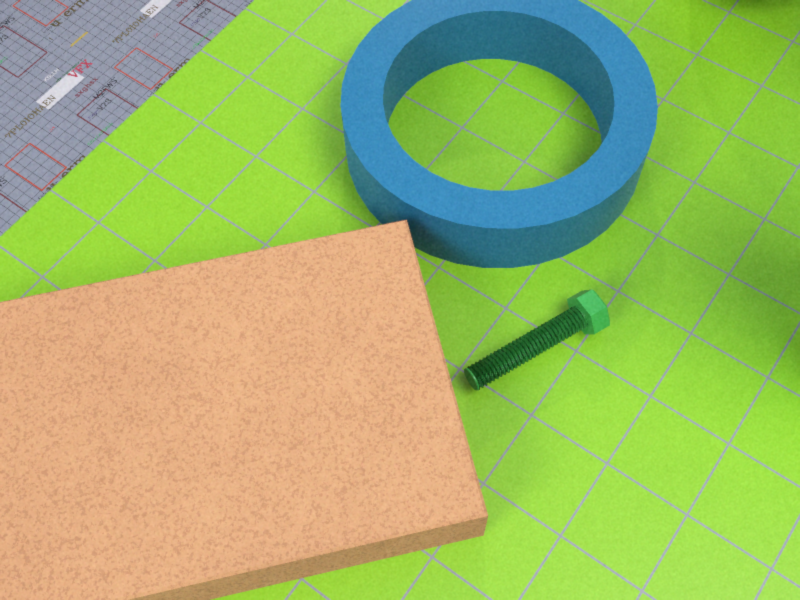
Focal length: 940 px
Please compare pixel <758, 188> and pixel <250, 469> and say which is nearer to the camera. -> pixel <250, 469>
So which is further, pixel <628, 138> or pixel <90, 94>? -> pixel <90, 94>
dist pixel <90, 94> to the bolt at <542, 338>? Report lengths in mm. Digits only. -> 984
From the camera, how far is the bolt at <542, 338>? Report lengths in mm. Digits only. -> 284
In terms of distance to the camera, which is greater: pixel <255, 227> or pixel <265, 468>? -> pixel <255, 227>
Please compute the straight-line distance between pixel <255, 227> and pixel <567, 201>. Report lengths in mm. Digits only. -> 104
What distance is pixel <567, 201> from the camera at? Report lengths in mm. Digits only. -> 290
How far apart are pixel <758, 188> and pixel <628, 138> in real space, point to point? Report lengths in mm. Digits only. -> 54
